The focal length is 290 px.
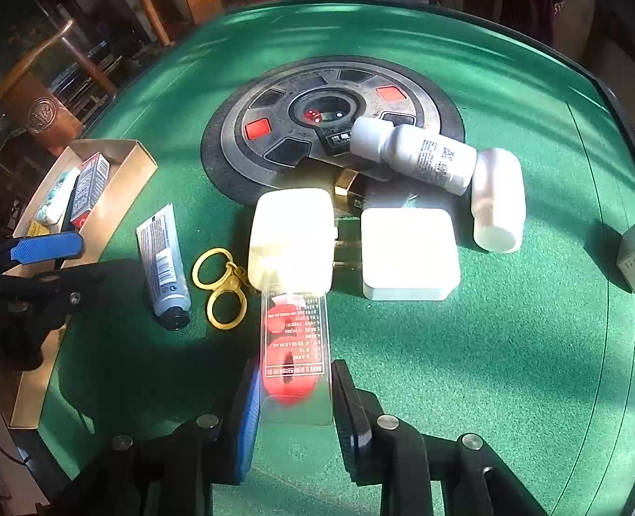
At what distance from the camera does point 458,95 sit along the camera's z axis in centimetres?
22.2

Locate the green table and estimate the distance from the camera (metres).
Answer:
[507, 368], 0.125 metres

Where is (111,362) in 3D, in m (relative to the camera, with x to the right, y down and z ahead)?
(-0.153, 0.074, 0.160)

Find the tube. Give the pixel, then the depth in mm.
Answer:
(161, 266), 162 mm

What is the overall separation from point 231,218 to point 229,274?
1.76 inches

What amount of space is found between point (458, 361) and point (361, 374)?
0.054 meters

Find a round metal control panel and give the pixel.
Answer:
[321, 113]

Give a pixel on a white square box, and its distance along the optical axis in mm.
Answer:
(407, 252), 137 mm

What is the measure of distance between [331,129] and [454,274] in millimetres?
150

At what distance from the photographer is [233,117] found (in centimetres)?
24.4

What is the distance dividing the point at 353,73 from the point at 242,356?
0.279 m

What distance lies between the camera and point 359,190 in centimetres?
16.4

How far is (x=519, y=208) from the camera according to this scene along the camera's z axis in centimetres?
13.2

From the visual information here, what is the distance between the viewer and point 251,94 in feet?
0.847

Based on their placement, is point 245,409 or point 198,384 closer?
point 245,409

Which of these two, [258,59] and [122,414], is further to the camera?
[258,59]

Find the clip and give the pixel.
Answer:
(222, 287)

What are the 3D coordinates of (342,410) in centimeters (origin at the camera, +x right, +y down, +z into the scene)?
(0.9, 5.0, 8.4)

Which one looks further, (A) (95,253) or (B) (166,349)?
(A) (95,253)

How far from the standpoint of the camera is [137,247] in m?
0.198

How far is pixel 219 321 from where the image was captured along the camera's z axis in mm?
161

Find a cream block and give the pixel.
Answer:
(291, 240)

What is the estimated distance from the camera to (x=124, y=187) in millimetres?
203
